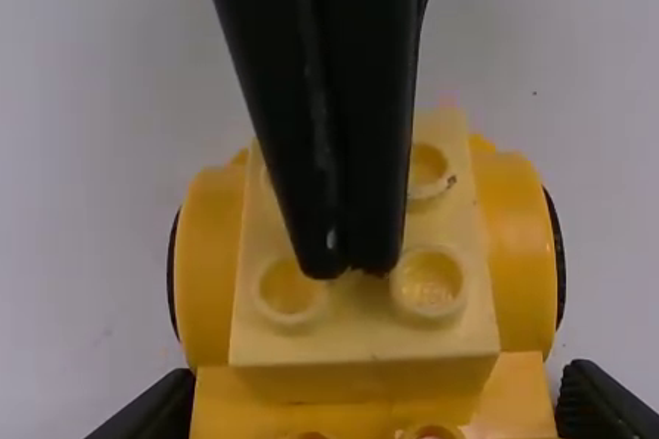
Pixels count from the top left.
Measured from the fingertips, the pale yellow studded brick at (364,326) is 3.4 cm away.
